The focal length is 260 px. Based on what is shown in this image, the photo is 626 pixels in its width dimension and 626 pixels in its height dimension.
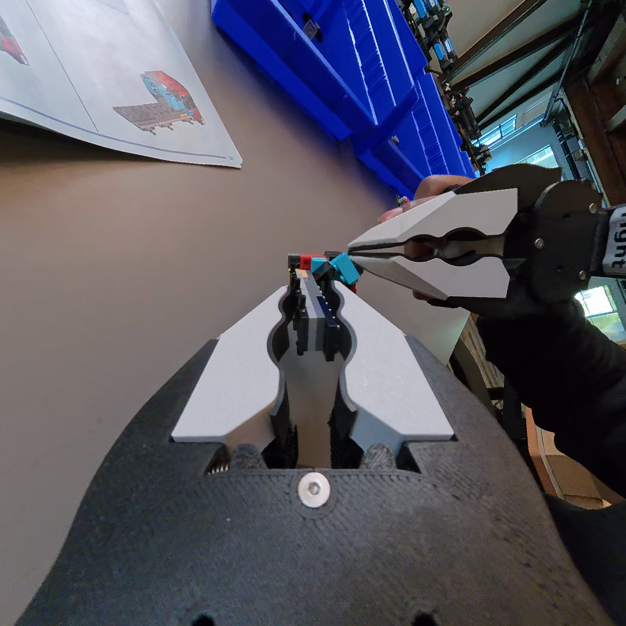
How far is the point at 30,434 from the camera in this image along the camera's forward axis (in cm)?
9.1

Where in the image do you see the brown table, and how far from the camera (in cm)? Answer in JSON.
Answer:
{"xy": [101, 271], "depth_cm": 12.1}

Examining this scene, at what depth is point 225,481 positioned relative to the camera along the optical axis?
0.169 feet

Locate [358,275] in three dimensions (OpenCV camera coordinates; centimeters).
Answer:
(2.6, -2.1, 15.2)

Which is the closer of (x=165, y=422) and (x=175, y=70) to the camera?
(x=165, y=422)

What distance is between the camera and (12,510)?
84 mm

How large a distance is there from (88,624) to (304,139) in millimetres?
354

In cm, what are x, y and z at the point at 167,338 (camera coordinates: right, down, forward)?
(-7.3, 1.3, 13.2)

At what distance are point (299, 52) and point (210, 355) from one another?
30.7cm

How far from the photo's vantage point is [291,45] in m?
0.242

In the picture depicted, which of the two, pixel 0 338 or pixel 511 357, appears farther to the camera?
pixel 511 357

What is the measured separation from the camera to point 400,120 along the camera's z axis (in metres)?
0.334

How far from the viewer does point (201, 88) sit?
20.2 centimetres

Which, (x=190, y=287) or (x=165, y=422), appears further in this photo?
(x=190, y=287)

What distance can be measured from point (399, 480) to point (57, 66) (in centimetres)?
22.1

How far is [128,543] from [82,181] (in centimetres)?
15.3

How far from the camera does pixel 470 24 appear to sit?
3620mm

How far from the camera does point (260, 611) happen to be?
38 mm

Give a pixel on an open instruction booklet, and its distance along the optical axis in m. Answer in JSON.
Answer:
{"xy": [118, 84], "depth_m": 0.152}
